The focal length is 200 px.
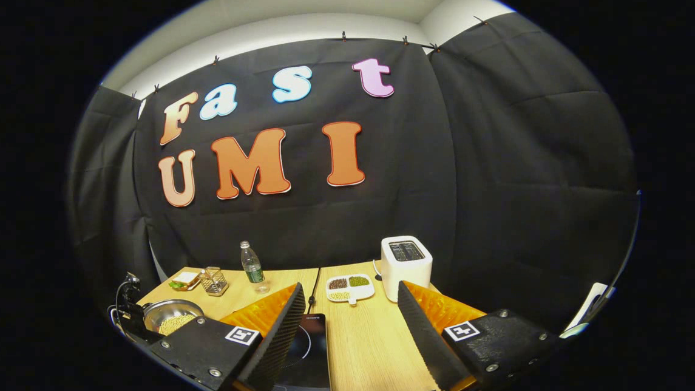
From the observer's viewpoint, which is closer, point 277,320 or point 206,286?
point 277,320

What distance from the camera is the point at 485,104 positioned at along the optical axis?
0.686m

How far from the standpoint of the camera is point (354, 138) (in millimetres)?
847

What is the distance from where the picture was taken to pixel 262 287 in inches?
23.09

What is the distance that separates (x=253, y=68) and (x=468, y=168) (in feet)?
4.225

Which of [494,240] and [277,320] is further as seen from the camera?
[494,240]

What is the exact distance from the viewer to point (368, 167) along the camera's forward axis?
2.862 ft

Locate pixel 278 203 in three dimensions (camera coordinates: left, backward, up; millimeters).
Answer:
(311, -837, -41)

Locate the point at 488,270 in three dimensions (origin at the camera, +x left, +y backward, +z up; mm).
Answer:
(-709, -707, -419)

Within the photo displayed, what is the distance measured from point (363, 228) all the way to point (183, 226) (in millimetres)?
1003

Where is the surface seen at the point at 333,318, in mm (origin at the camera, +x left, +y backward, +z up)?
(39, -441, -392)

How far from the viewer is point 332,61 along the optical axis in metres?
0.791

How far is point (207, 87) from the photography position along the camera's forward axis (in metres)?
0.703

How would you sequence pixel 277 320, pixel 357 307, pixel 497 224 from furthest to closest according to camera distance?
pixel 497 224 → pixel 357 307 → pixel 277 320

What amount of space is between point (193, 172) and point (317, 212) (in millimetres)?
687

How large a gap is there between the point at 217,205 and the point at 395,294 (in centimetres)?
87.8

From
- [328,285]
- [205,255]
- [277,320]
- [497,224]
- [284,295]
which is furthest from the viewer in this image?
[205,255]

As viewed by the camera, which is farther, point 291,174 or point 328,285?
point 291,174

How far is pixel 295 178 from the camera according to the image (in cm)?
83.4

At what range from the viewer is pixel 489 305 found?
2.091 ft

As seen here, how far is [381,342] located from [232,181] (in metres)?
0.909

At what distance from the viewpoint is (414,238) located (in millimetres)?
591

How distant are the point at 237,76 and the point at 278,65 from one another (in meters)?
0.241
